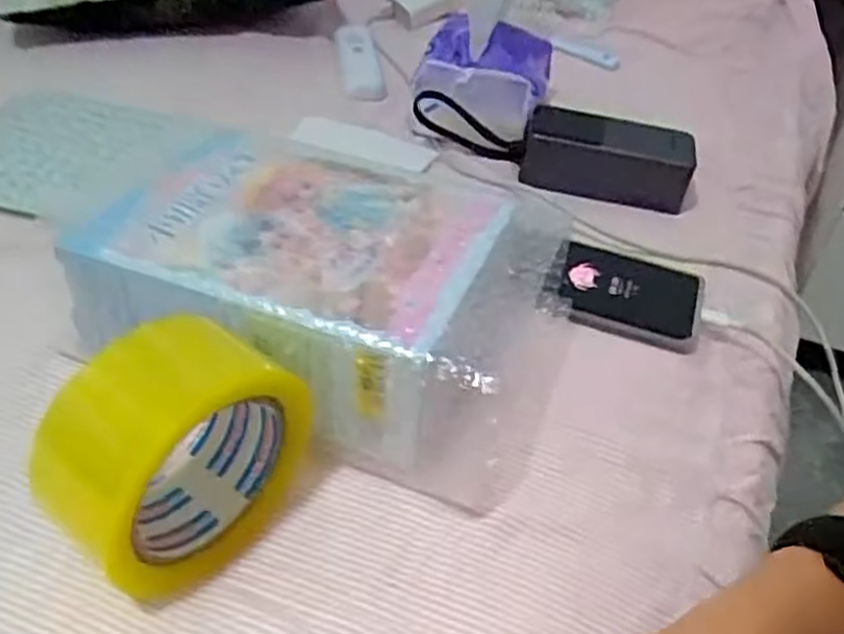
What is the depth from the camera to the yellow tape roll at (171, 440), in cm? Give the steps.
Edges: (266, 355), (78, 544)
Actual size parallel to the image plane ≈ 11.5 cm
Size in pixels = sqrt((266 - 78)^2 + (544 - 355)^2) = 267 px
Focal length ≈ 790 px
Distance = focal length * actual size / size in pixels = 790 * 11.5 / 267 = 34.0 cm
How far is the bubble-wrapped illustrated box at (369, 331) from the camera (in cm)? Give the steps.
Edges: (62, 231), (542, 417)
Actual size parallel to the image plane ≈ 28.8 cm
Size in pixels = sqrt((542 - 62)^2 + (417 - 231)^2) = 515 px
Distance = focal length * actual size / size in pixels = 790 * 28.8 / 515 = 44.2 cm
